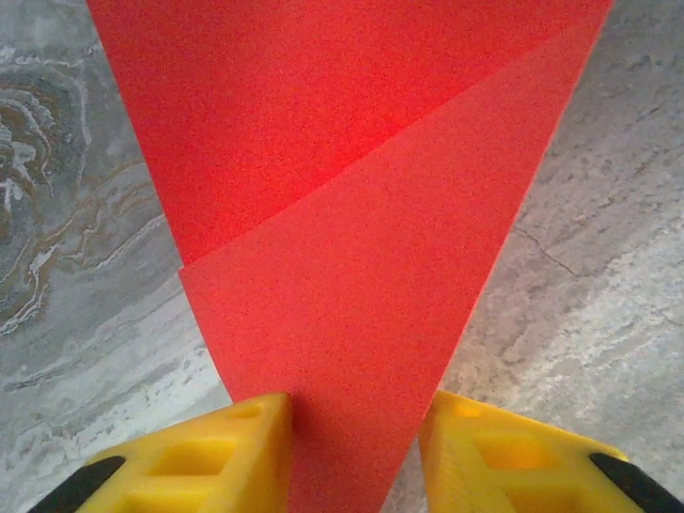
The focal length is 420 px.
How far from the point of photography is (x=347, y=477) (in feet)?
0.31

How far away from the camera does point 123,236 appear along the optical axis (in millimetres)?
119

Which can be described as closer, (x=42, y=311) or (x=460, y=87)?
(x=460, y=87)

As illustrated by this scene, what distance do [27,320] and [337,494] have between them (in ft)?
0.34

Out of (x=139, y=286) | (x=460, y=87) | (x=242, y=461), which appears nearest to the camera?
(x=242, y=461)

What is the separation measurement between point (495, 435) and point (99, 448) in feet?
0.36

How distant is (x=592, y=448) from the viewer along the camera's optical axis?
0.06 metres

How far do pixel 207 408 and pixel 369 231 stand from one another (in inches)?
2.63

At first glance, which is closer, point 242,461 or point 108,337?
point 242,461

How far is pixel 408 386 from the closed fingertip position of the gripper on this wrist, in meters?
0.01

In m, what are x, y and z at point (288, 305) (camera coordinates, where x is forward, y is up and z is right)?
(0.101, -0.012, -0.014)

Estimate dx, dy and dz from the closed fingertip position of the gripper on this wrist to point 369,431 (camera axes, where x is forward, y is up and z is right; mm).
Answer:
(-1, -3, 3)

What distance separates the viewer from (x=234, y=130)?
10.8 cm

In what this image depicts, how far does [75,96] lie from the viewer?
0.12 meters

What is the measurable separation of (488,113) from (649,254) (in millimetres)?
54

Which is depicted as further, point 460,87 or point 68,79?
point 68,79

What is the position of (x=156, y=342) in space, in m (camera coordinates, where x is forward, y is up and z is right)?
(0.116, -0.024, -0.053)

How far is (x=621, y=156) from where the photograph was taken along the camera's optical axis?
101mm

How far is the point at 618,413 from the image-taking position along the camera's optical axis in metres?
0.10

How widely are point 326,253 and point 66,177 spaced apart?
8.5cm

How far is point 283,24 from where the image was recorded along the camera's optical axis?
4.02 inches

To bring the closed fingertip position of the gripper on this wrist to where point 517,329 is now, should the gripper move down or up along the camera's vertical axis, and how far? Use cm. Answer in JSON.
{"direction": "up", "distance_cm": 1.7}

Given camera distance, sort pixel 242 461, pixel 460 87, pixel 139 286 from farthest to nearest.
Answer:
pixel 139 286
pixel 460 87
pixel 242 461

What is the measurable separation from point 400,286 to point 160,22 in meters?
0.09

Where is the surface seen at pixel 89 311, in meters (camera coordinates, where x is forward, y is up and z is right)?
(0.120, -0.016, -0.074)

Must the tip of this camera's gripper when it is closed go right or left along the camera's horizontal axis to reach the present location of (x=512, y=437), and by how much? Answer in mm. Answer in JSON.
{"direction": "right", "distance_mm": 26}

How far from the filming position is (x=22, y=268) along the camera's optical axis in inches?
4.86
